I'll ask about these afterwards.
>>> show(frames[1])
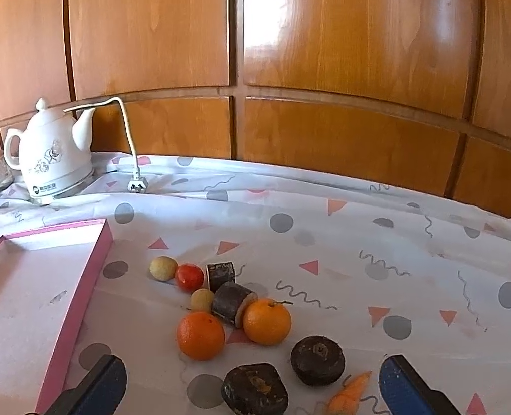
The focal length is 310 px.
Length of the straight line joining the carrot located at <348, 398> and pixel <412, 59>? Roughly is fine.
46 centimeters
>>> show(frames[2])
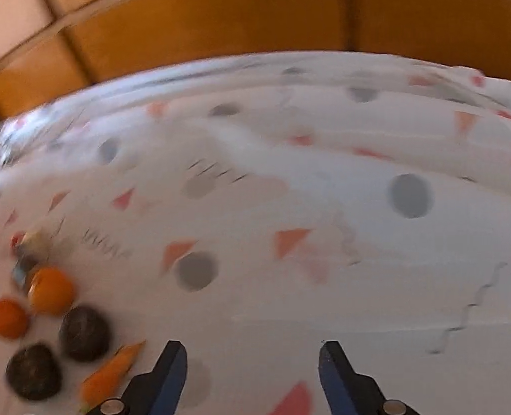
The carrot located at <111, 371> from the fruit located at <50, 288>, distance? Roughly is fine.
9 centimeters
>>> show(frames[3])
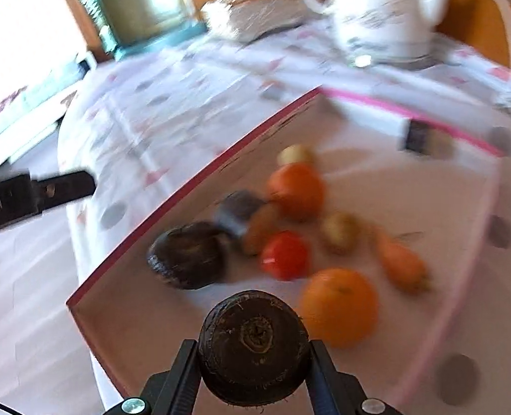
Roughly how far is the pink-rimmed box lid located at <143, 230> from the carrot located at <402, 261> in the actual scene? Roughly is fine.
17 centimeters
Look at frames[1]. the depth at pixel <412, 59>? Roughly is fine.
40 centimeters
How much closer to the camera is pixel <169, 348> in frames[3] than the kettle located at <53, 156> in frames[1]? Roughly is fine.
30 centimeters
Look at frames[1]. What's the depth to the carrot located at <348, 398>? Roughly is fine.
18 centimeters
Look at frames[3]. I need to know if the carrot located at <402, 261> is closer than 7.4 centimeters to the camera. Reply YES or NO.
NO
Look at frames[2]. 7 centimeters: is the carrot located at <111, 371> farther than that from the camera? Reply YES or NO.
YES
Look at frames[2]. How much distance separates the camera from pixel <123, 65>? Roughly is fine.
40 centimeters
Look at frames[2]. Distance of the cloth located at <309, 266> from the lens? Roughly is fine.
20 centimeters
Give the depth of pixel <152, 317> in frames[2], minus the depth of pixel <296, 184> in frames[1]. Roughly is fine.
-29 centimeters
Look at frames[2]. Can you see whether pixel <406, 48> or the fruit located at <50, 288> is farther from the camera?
pixel <406, 48>
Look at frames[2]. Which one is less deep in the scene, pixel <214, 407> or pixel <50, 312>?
pixel <214, 407>
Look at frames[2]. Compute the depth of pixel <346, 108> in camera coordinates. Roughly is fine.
27 centimeters
